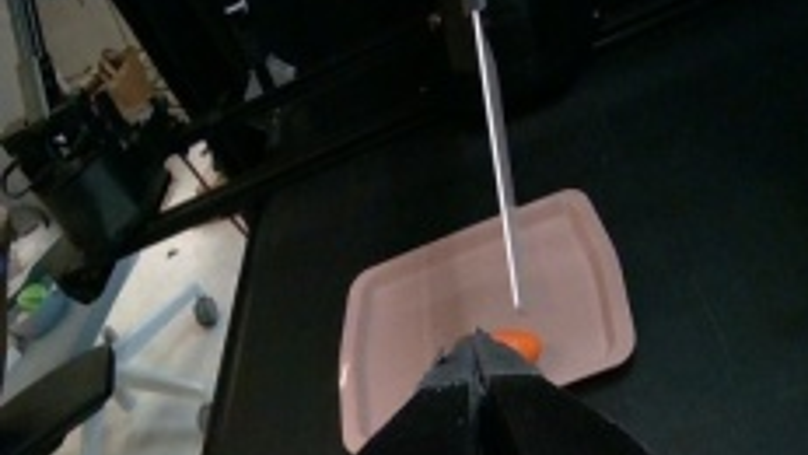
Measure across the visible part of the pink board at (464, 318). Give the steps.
Actual size: about 23.2 cm
Endpoints: (340, 358), (620, 270)
Size in pixels = sqrt((620 - 340)^2 + (358 - 270)^2) = 294 px
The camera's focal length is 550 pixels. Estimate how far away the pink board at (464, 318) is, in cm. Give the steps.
Distance = focal length * actual size / size in pixels = 550 * 23.2 / 294 = 43.4 cm
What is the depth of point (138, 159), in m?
0.742
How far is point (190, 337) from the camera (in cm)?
195.2
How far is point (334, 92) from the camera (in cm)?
78.0
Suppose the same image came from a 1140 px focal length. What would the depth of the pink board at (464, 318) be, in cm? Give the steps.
Distance = focal length * actual size / size in pixels = 1140 * 23.2 / 294 = 90.0 cm
